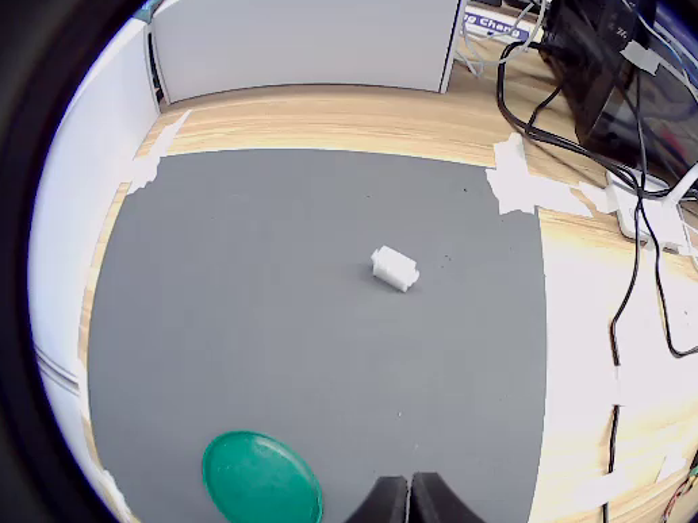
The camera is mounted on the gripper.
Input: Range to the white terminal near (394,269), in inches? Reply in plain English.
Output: The estimated depth of the white terminal near (394,269) from the camera is 9.4 in.
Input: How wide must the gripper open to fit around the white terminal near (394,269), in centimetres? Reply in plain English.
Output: A grasp on the white terminal near (394,269) requires a jaw opening of about 2.1 cm.
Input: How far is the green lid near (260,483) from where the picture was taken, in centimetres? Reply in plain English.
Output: The camera is separated from the green lid near (260,483) by 18.4 cm.
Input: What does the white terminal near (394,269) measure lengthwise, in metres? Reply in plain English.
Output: The longest measurement of the white terminal near (394,269) is around 0.032 m.
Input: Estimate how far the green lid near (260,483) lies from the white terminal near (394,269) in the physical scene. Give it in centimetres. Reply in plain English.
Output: The white terminal near (394,269) and the green lid near (260,483) are 16.8 cm apart.
